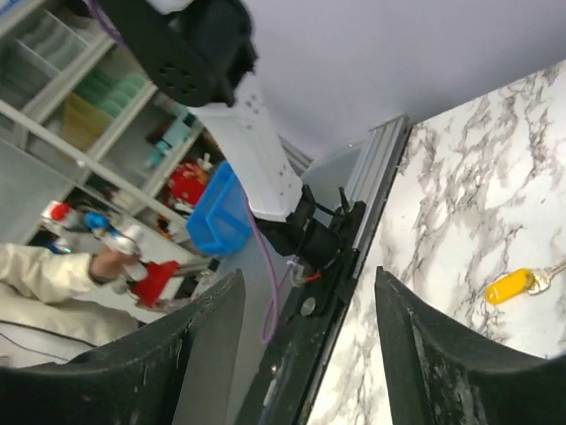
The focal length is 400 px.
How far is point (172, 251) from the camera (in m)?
2.31
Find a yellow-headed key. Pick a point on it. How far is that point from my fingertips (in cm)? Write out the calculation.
Where the fingertips would meet: pixel (309, 276), depth ≈ 14.9 cm
Yellow-headed key: pixel (510, 284), depth ≈ 36.5 cm
Ahead = object depth - fingertip depth = 36.5 - 14.9 = 21.6 cm
Right of the fingertips ≈ 17.7 cm
Down from the fingertips ≈ 3.7 cm
Distance = sqrt(ahead^2 + right^2 + down^2) = sqrt(21.6^2 + 17.7^2 + 3.7^2) = 28.2 cm
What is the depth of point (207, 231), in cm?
102.1
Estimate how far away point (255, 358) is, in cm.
62.4
